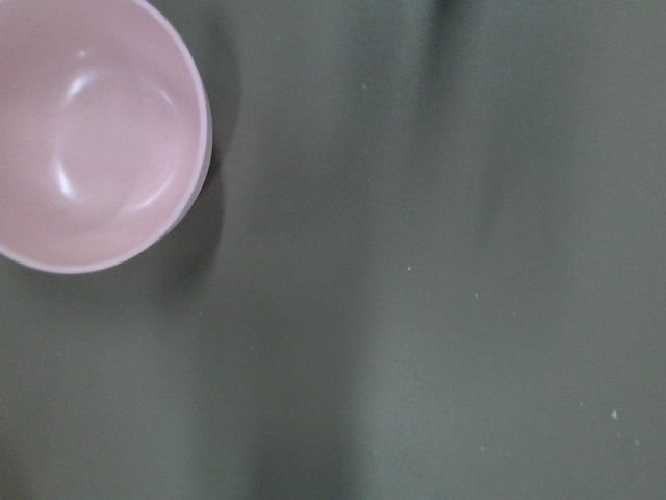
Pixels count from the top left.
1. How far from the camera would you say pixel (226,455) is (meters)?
0.281 m
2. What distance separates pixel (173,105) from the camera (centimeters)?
27.1 cm
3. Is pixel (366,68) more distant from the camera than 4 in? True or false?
true
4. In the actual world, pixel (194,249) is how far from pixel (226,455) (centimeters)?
12.2 cm
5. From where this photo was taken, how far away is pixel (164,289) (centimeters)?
27.9 cm
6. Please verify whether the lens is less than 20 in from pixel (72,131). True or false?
true
